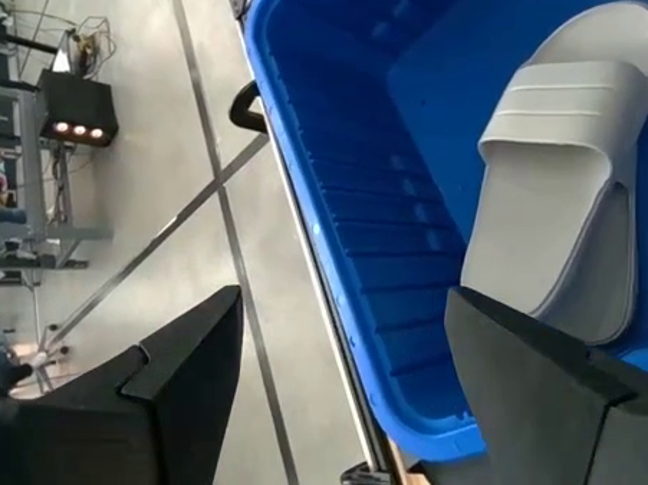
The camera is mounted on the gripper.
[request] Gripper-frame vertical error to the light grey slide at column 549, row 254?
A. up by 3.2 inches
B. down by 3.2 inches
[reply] B. down by 3.2 inches
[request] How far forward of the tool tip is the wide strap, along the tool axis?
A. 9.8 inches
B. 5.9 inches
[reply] A. 9.8 inches
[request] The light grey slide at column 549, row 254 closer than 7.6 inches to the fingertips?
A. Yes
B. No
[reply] B. No
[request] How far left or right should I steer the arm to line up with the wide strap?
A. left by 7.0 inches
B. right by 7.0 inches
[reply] B. right by 7.0 inches
